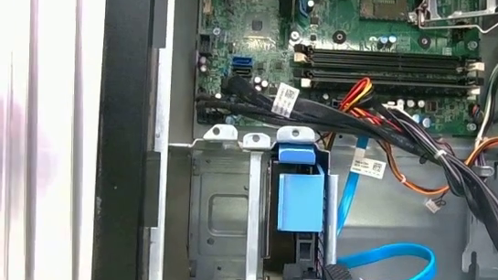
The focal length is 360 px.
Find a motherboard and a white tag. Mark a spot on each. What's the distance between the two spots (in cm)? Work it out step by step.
Motherboard: pixel (312, 1), depth ≈ 30.2 cm
White tag: pixel (287, 94), depth ≈ 23.1 cm
Difference across the image ≈ 9.0 cm
Depth difference = 30.2 - 23.1 = 7.1 cm
Distance = √(difference across the image² + depth difference²) = √(9.0² + 7.1²) = 11.5 cm
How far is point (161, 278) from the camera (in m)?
0.153
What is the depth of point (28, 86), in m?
0.316
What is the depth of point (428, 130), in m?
0.313
